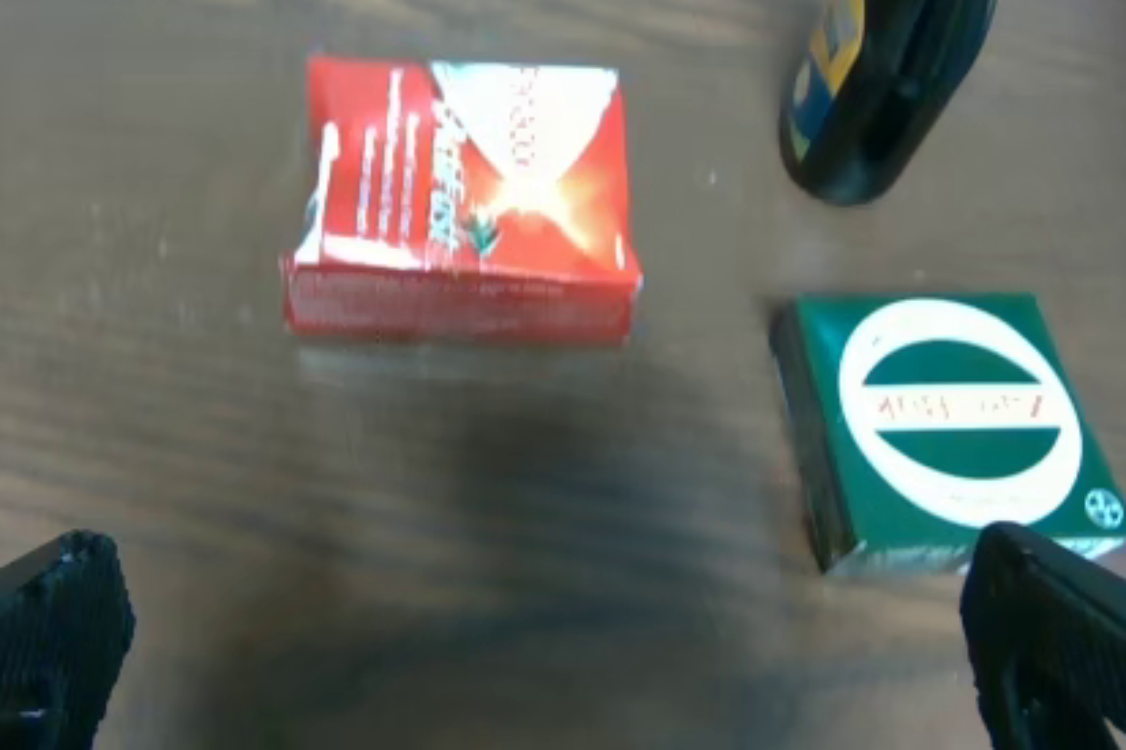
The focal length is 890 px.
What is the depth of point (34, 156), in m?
0.253
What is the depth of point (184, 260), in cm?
23.7
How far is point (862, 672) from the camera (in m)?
0.192
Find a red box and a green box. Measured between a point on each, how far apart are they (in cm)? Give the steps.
Red box: pixel (462, 200), depth ≈ 21.5 cm
Green box: pixel (955, 432), depth ≈ 19.9 cm
Difference in the image plane ≈ 12.4 cm
Depth difference = 21.5 - 19.9 = 1.6 cm
Total distance = sqrt(difference in the image plane^2 + depth difference^2) = sqrt(12.4^2 + 1.6^2) = 12.5 cm
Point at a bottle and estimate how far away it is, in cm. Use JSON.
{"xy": [914, 1], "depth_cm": 21.4}
